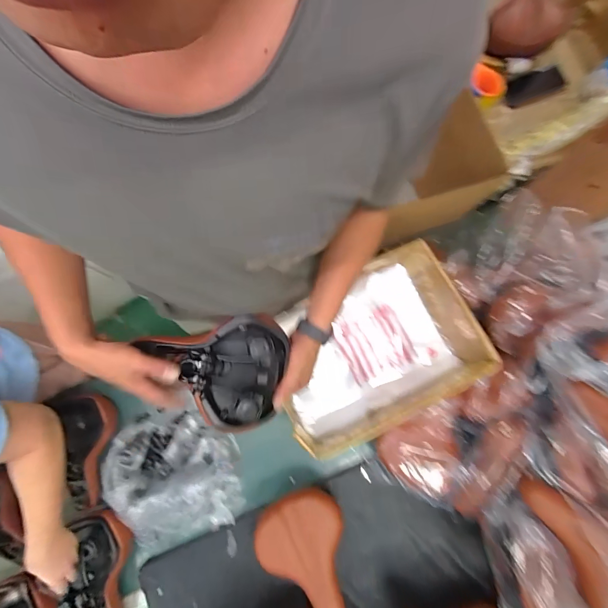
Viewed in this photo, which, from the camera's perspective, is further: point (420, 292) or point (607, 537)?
point (420, 292)

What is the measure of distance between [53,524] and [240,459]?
365mm

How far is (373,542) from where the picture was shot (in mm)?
753

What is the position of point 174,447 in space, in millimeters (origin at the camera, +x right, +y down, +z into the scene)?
(-310, 344, 773)

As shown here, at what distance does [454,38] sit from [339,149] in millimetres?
102

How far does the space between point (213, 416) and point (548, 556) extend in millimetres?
620

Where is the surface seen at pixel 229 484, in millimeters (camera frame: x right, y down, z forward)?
(-172, 415, 745)

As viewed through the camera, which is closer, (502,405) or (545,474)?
(545,474)

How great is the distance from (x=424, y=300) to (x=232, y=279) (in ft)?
1.837

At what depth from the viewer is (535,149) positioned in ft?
2.762

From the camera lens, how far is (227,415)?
50.4 centimetres

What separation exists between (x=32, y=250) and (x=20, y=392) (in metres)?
0.395

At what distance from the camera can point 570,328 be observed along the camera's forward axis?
1.854ft

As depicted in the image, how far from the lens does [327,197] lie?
0.940ft

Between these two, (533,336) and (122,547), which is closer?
(533,336)

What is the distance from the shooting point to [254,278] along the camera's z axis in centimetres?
37.7

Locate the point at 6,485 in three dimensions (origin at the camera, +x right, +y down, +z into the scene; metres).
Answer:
(-0.656, 0.399, 0.712)

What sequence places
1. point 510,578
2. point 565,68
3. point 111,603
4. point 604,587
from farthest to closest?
point 565,68, point 111,603, point 510,578, point 604,587

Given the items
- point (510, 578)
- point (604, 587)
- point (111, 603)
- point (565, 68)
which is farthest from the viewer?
point (565, 68)

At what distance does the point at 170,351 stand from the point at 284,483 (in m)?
0.466

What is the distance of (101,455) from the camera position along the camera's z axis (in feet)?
2.477

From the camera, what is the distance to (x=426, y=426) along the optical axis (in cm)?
69.2

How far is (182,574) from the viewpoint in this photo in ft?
2.417
